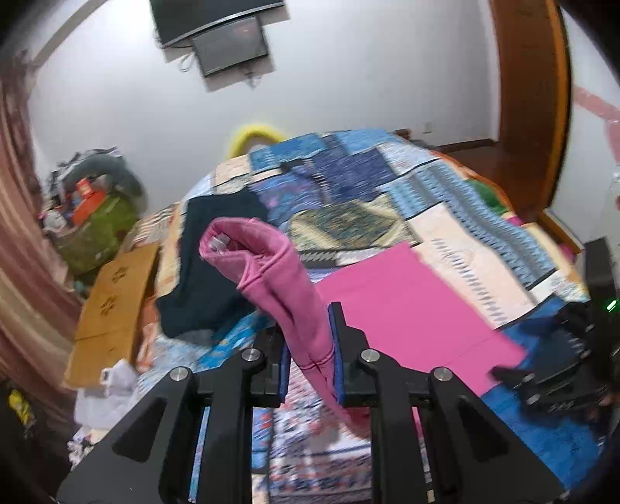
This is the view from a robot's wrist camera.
**depth of the cardboard box at 112,299
Use cm.**
52.1

**Does the camera see the pink pants at 279,279 at a greater distance than point 463,275? True or false?**
False

**Along the camera's optical axis, how much farther is point 370,138 than point 407,201 in cm?**
16.5

**Which is closest to the camera between point 371,84 and point 476,293?**
point 476,293

**depth of point 150,266
Use cm.**
59.8

